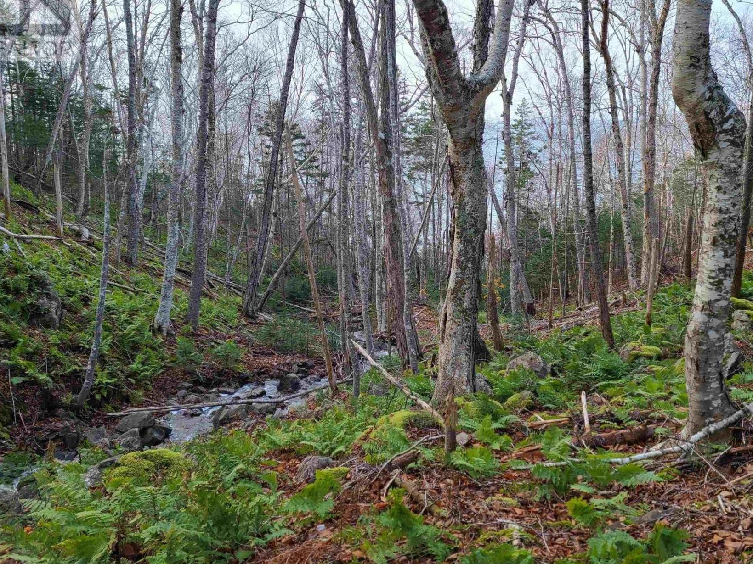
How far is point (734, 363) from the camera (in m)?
4.828
